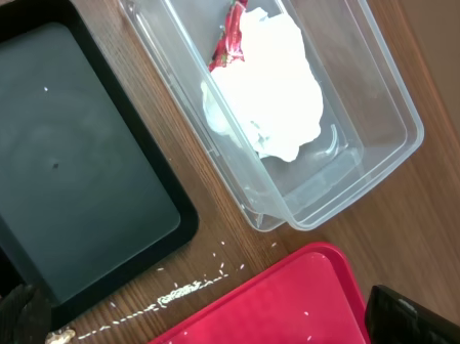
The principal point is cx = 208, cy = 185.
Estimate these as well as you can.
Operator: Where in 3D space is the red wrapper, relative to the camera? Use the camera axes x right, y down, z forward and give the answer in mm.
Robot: [24, -144, 361]
